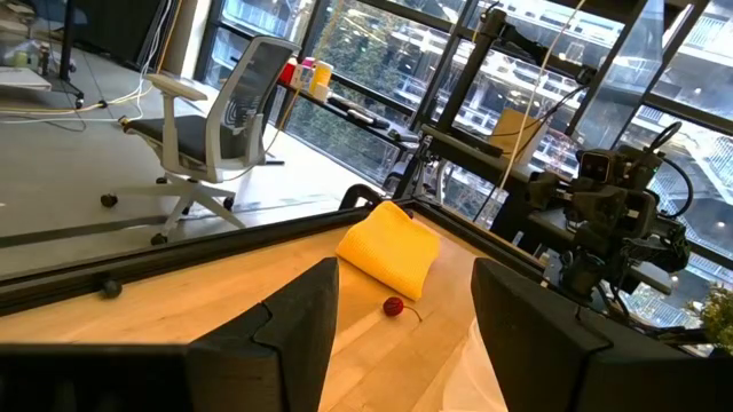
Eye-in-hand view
Which one is closer to the lens, the spot at pixel (132, 288) or the spot at pixel (436, 279), in this image? the spot at pixel (132, 288)
Which is farther out, the spot at pixel (494, 333) or the spot at pixel (475, 371)? the spot at pixel (475, 371)
Work out how far the spot at pixel (278, 250) is from the camera's viewpoint. No need to be exact. 45 centimetres
Tell which is farther away: the spot at pixel (7, 311) or the spot at pixel (683, 92). the spot at pixel (683, 92)
